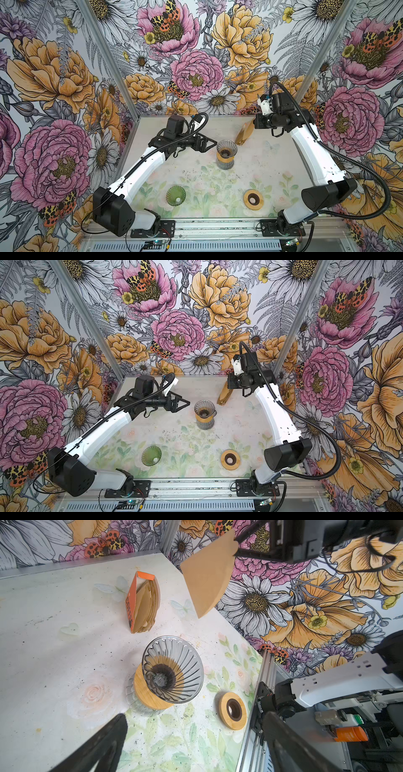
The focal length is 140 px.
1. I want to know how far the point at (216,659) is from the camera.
21.2 inches
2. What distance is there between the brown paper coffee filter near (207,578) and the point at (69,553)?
18.6 inches
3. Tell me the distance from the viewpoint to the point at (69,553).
16.9 inches
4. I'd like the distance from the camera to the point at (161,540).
27.9 inches
